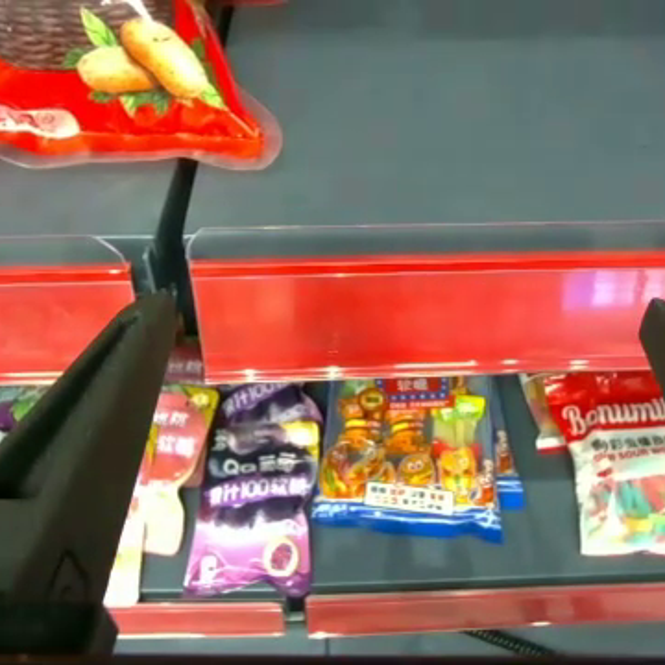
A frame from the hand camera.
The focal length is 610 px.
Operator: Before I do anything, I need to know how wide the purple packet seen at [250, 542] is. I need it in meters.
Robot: 0.089 m
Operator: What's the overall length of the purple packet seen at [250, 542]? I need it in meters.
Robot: 0.134 m
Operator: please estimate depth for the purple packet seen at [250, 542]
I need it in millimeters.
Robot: 481 mm
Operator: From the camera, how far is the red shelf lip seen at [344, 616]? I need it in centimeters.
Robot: 46.8 cm
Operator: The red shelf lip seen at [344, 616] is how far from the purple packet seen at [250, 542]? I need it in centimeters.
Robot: 9.3 cm
